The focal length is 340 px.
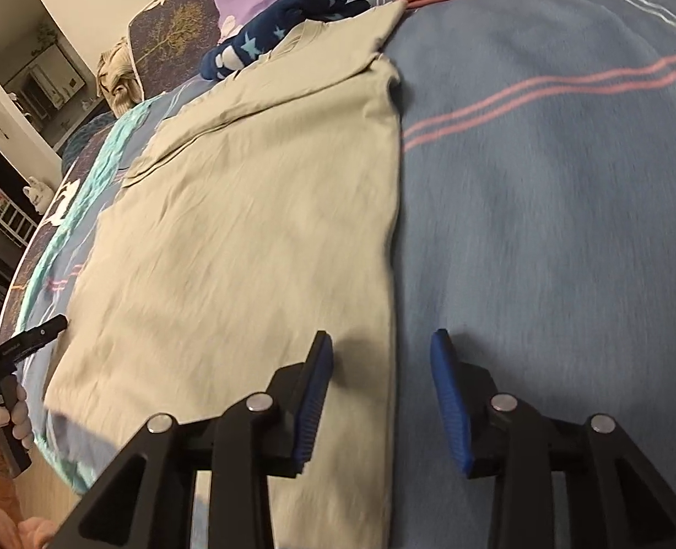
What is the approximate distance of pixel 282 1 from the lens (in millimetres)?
417

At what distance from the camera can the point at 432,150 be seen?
6.91 inches

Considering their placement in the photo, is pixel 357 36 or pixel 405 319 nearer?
pixel 405 319

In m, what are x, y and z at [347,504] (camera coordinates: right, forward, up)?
(0.001, 0.103, -0.085)

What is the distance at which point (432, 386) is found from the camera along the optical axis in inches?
4.65

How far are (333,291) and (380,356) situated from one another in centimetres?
4.0

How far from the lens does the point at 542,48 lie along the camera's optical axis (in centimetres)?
16.6

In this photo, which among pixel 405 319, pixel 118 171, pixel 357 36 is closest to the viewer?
pixel 405 319

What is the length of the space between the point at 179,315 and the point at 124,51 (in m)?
1.670

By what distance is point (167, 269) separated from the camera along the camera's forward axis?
22.8 centimetres

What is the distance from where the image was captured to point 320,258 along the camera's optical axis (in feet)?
0.552

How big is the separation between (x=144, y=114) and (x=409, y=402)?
3.345 ft

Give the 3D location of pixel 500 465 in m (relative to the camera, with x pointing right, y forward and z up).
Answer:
(0.034, 0.060, -0.044)

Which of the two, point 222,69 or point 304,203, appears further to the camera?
point 222,69

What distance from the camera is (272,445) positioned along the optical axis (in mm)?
72

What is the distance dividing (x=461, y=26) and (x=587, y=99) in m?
0.176

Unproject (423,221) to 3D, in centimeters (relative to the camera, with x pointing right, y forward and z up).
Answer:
(4.0, 15.5, 2.5)

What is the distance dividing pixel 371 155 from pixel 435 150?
1.54 inches

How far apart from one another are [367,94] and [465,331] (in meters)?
0.173

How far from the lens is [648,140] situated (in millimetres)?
103

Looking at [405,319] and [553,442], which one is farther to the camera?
[405,319]

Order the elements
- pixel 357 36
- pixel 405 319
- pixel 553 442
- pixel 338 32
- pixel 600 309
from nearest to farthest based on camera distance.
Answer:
1. pixel 553 442
2. pixel 600 309
3. pixel 405 319
4. pixel 357 36
5. pixel 338 32

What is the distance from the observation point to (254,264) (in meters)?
0.189
